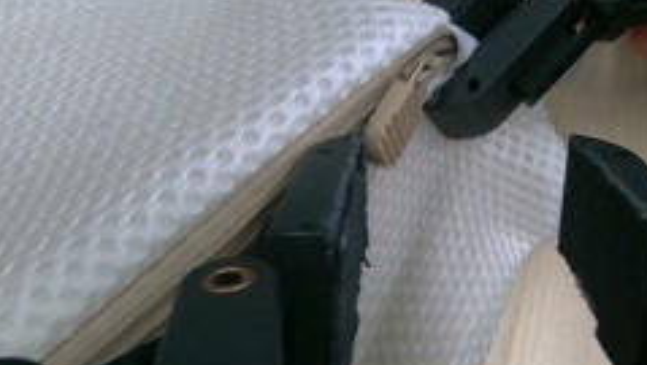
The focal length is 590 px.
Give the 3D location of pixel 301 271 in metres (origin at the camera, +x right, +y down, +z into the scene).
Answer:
(-0.002, 0.011, 0.072)

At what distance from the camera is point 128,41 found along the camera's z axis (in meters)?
0.149

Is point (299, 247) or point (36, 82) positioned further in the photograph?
point (36, 82)

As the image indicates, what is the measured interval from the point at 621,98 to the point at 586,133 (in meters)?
0.031

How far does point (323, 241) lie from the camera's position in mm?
71

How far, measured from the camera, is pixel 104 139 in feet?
0.423

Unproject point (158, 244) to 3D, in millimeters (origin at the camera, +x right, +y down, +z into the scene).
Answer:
(-23, 9, 89)

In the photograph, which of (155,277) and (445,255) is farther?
(445,255)

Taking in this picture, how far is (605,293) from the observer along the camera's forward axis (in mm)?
79

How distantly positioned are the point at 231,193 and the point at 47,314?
3.2cm

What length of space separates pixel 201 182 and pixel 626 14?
0.096 metres

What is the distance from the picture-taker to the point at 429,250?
5.40 inches

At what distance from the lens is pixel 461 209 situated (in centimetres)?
14.2

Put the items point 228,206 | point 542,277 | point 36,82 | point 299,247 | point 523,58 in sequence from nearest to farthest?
1. point 299,247
2. point 228,206
3. point 523,58
4. point 36,82
5. point 542,277

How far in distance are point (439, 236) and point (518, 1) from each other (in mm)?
64

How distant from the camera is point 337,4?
13.3cm

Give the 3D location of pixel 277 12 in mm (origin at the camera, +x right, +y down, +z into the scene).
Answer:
(-10, -40, 139)

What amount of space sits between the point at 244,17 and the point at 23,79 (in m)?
0.054

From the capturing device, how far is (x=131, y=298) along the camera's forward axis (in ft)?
0.290

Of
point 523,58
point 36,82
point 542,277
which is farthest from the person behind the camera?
point 542,277

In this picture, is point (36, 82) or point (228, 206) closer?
point (228, 206)

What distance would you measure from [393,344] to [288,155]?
0.055 meters

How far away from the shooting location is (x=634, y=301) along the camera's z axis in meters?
0.070
